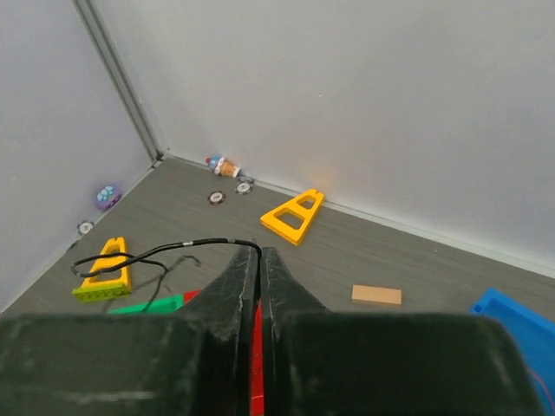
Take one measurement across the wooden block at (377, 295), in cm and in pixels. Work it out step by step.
Physical size: about 7.4 cm
Endpoints: (352, 292), (401, 298)
Size in pixels = sqrt((401 - 352)^2 + (298 - 292)^2) = 49 px
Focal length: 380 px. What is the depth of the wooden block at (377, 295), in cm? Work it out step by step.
Distance = focal length * physical size / size in pixels = 380 * 7.4 / 49 = 57.4 cm
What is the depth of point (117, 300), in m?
0.69
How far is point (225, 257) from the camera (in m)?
0.71
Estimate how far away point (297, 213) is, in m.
0.74
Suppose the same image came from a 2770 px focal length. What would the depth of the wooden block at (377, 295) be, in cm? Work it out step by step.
Distance = focal length * physical size / size in pixels = 2770 * 7.4 / 49 = 418.3 cm
